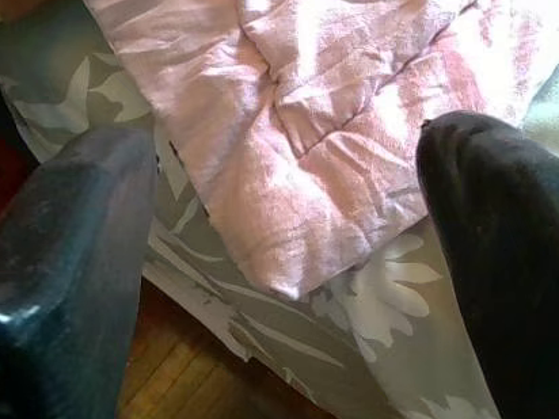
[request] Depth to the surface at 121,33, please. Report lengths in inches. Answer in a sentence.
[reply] The camera sees the surface at 121,33 at a depth of 8.6 in.
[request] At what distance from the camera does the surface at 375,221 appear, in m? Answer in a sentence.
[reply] The surface at 375,221 appears at a camera distance of 0.198 m.
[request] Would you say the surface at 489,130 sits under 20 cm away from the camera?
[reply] yep
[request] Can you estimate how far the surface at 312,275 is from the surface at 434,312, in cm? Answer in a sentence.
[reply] A straight line from the surface at 434,312 to the surface at 312,275 would be 5.2 cm long.
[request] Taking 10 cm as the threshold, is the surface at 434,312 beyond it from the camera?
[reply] yep
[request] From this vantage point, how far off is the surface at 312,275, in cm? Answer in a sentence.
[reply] The distance between the lens and the surface at 312,275 is 20.0 cm.
